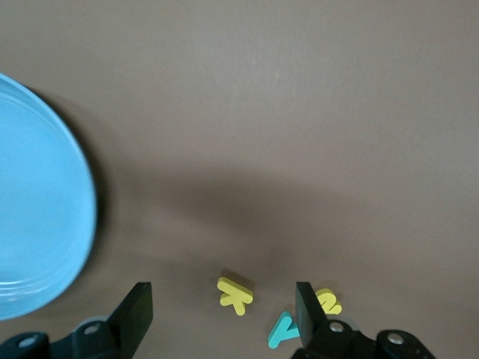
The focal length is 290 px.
the blue plate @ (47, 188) depth along approach from fingertips: 3 inches
up/down move to align with the blue plate (tool frame): Up: 2 inches
the blue plate side relative to gripper (left/right): Left
